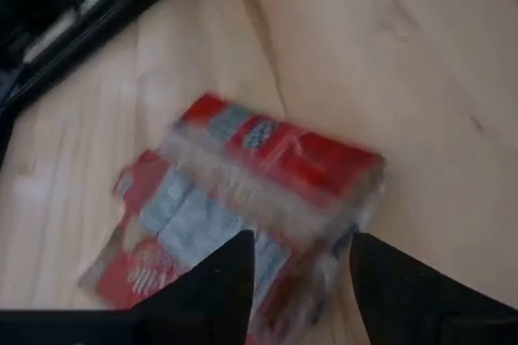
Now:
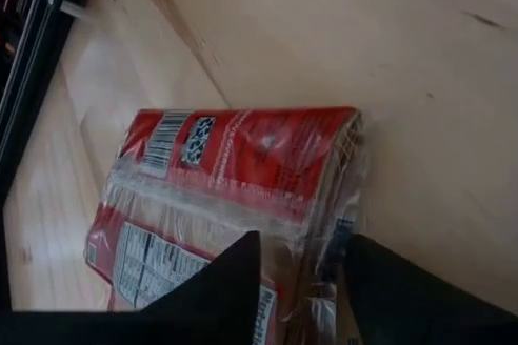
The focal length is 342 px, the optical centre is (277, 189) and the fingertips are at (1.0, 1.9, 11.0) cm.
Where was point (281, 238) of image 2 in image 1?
[308, 219]
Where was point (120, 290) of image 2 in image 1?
[147, 219]
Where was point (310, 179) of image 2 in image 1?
[342, 188]
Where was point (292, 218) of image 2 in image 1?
[320, 209]
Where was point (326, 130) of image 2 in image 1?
[361, 164]
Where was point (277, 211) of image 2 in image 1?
[310, 201]
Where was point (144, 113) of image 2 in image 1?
[211, 96]
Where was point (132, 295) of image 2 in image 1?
[158, 226]
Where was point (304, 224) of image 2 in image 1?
[328, 217]
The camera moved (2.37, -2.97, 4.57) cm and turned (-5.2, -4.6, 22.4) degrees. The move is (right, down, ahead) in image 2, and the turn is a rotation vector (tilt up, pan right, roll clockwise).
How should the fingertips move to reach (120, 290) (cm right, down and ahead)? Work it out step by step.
Same point in image 1: (147, 219)
Lens distortion: small
With the camera's turn undone = (147, 219) rotated by (5.2, 4.6, -22.4) degrees = (192, 229)
Disparity in x = 192 - 120 = 72 px
Pixels from centre = 192 - 277 = -85 px
Depth = (focal length * move right - pixels from centre * move ahead) / disparity = (342 * 2.37 - (-85) * 4.57) / 72 = (810.54 - (-388.45)) / 72 = 1198.99 / 72 = 16.7 cm
Right of the camera = (x - centre x) * depth / focal length = (120 - 277) * 16.7 / 342 = -7.7 cm
Down from the camera = (y - centre y) * depth / focal length = (290 - 189) * 16.7 / 342 = 4.9 cm
Offset = (right, down, depth) - fingertips = (-7.7, 4.9, 16.7) - (1.0, 1.9, 11.0) = (-8.7, 3.0, 5.7) cm
Would closing now pinch that exact spot? no
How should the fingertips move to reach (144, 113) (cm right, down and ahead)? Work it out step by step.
Same point in image 1: (211, 96)
Lens distortion: small
With the camera's turn undone = (211, 96) rotated by (5.2, 4.6, -22.4) degrees = (201, 92)
Disparity in x = 201 - 144 = 57 px
Pixels from centre = 201 - 277 = -76 px
Depth = (focal length * move right - pixels from centre * move ahead) / disparity = (342 * 2.37 - (-76) * 4.57) / 57 = (810.54 - (-347.32)) / 57 = 1157.86 / 57 = 20.3 cm
Right of the camera = (x - centre x) * depth / focal length = (144 - 277) * 20.3 / 342 = -7.9 cm
Down from the camera = (y - centre y) * depth / focal length = (113 - 189) * 20.3 / 342 = -4.5 cm
Offset = (right, down, depth) - fingertips = (-7.9, -4.5, 20.3) - (1.0, 1.9, 11.0) = (-8.9, -6.4, 9.3) cm
Would closing now pinch that exact spot? no
